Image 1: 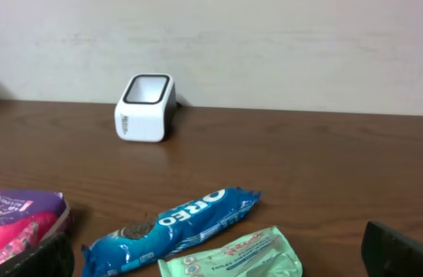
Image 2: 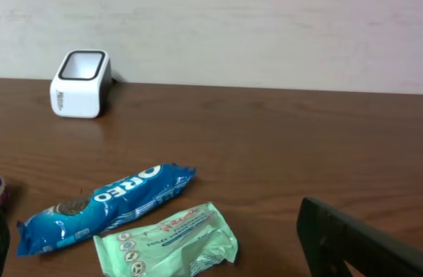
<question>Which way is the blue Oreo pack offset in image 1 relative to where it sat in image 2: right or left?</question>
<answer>Right</answer>
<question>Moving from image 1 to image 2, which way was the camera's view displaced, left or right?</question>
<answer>Right</answer>
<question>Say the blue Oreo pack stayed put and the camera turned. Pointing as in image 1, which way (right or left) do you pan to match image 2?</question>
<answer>Right</answer>
